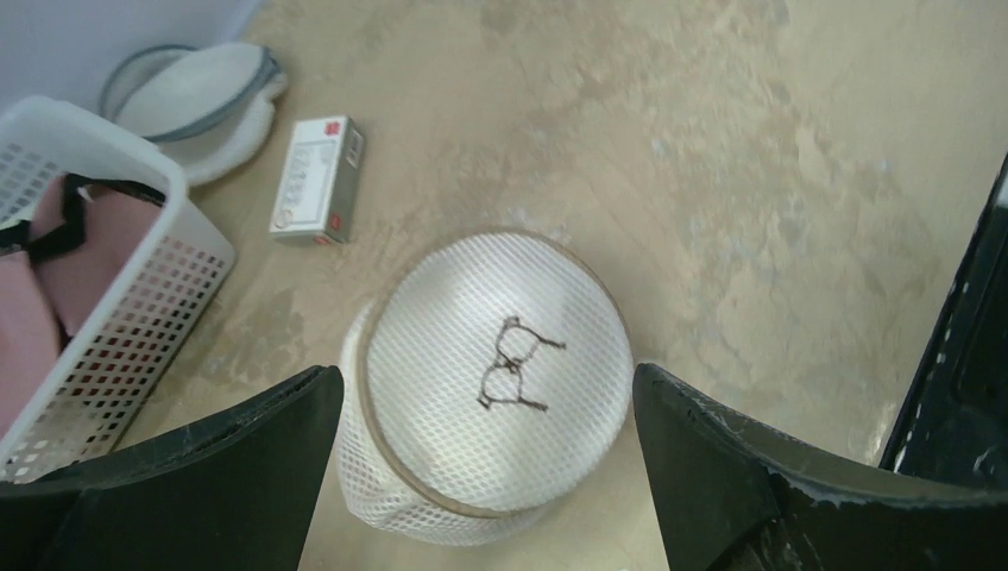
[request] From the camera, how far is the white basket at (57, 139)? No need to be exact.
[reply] 471 millimeters
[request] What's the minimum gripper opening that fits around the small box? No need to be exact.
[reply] 62 millimeters
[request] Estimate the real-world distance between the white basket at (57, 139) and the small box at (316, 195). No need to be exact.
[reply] 272 millimeters
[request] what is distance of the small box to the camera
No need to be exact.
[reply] 423 millimeters
